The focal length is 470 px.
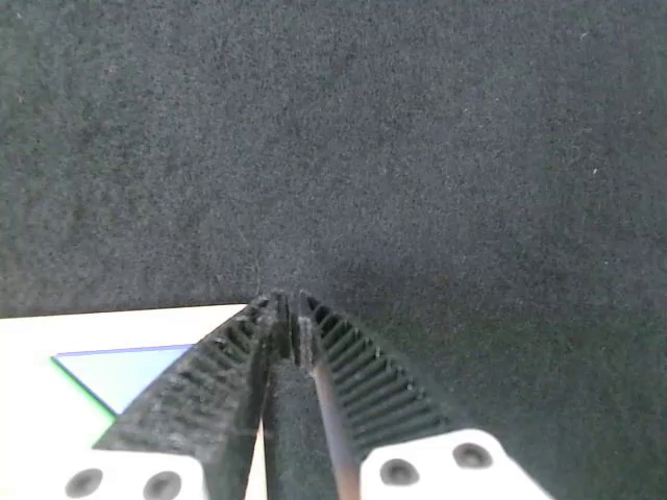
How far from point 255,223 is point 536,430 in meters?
0.112

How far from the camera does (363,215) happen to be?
15.5cm

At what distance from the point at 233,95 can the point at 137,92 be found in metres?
0.031

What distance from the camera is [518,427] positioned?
15.2cm

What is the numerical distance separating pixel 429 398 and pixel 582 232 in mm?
99

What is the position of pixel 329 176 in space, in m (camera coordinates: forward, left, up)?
(0.156, -0.001, 0.022)

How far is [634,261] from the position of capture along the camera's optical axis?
159 millimetres

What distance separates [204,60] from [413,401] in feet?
0.411

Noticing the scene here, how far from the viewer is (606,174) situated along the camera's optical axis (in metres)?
0.161

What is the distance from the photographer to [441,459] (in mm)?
77

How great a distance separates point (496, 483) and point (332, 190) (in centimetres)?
10.2

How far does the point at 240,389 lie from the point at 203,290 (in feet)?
0.199

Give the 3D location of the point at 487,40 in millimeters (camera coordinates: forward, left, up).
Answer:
(163, -55, 70)

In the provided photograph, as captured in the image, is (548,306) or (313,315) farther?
(548,306)

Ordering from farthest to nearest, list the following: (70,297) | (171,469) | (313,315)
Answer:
(70,297)
(313,315)
(171,469)

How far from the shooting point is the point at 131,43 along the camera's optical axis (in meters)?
0.156

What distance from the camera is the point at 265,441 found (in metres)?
0.147

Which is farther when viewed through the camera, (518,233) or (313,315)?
(518,233)

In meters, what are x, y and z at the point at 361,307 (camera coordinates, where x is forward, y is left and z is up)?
(0.152, -0.011, -0.021)

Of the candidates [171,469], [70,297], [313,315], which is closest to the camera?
[171,469]

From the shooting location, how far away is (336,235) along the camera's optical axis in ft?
0.505

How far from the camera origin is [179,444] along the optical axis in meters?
0.081
